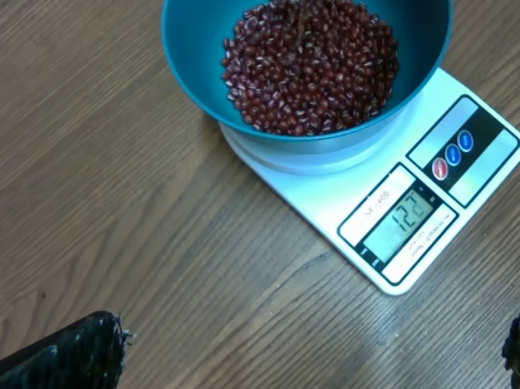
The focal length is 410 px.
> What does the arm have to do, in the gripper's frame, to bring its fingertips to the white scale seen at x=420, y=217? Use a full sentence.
In the end effector's own frame, reaching the white scale seen at x=420, y=217 takes a move of 68 mm right, 66 mm down and 172 mm forward.
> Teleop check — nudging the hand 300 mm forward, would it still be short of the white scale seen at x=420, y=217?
No
